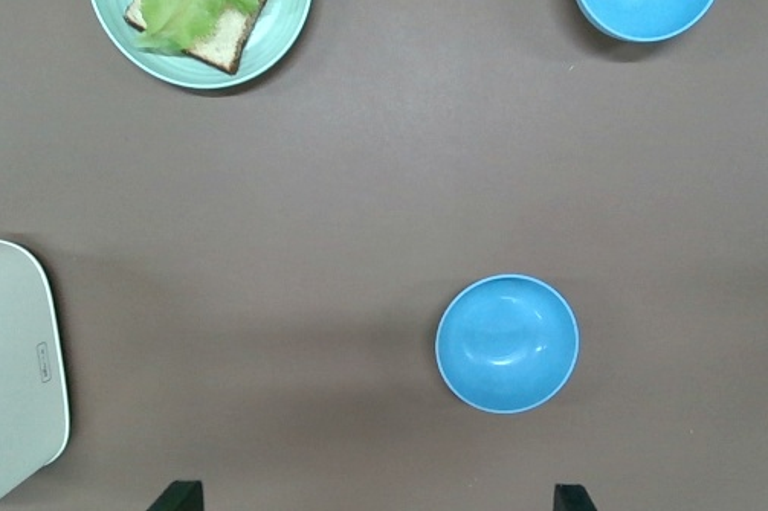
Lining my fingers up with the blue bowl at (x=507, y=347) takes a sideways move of 99 mm to the right.
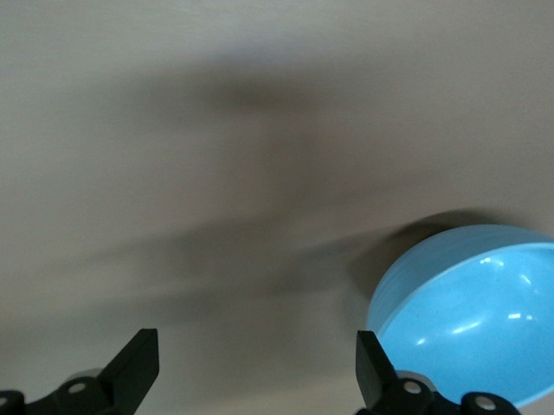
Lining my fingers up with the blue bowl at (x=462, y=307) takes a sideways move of 132 mm to the right.
